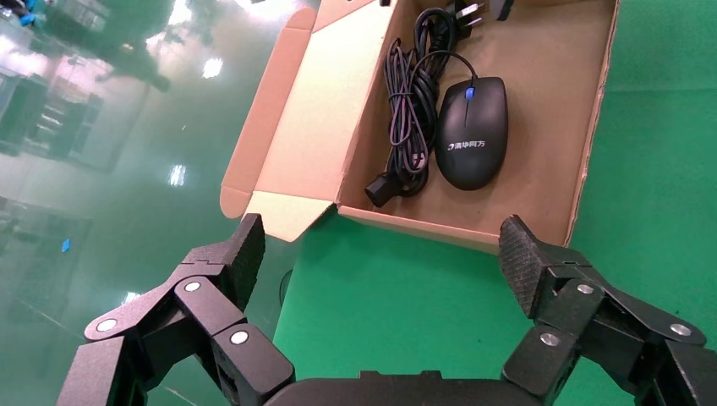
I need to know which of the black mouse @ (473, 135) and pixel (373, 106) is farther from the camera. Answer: pixel (373, 106)
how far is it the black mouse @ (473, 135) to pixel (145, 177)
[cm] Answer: 55.5 centimetres
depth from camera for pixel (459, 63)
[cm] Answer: 35.5 centimetres
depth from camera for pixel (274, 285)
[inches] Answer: 15.9 inches
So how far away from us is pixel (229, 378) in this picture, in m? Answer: 0.088 metres
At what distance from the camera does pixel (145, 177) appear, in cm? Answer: 61.8 centimetres
